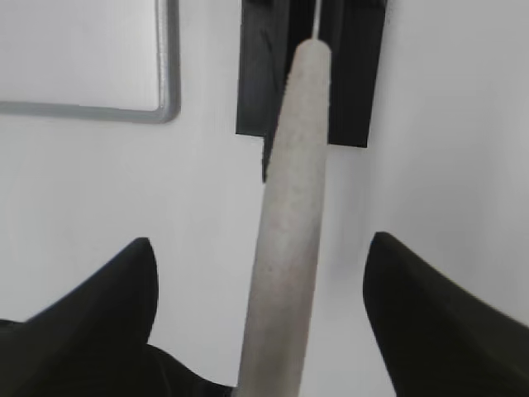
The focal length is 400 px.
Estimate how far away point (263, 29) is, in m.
0.224
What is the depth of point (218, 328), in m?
0.284
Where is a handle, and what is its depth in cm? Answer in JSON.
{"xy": [288, 206], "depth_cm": 10.4}
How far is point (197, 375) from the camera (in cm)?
29.5
